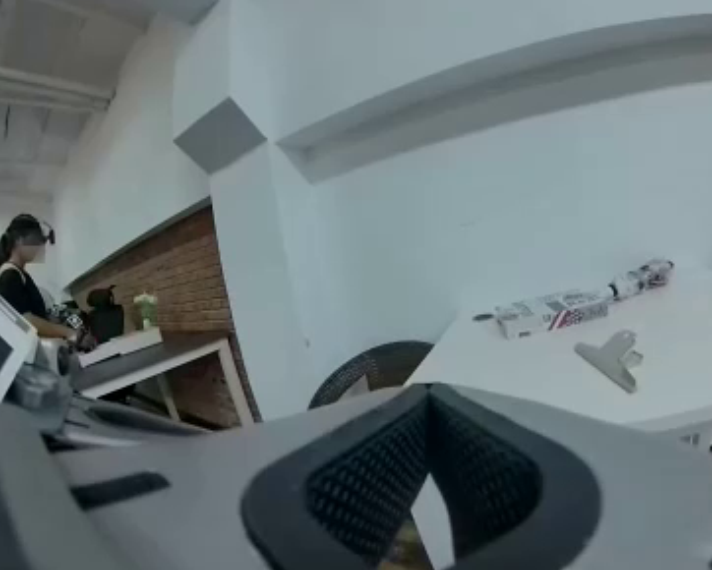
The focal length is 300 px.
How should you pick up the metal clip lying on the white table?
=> Grip it gently by its raised handle.
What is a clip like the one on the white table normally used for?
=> Holding sheets of paper together.
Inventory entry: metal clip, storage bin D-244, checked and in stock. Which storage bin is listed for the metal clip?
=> The metal clip is listed under storage bin D-244.
please estimate depth for the clip at (610, 358)
Report lengths in inches.
=> 14.9 inches.
Estimate the distance that separates the clip at (610, 358) and point (358, 56). Report lengths in inches.
=> 41.5 inches.
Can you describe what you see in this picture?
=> Dark gripper fingers are in front of a white table holding a clip and a printed box, with a person and a brick wall in the background on the left.
What is the depth value of point (476, 199)? Report lengths in inches.
=> 33.4 inches.
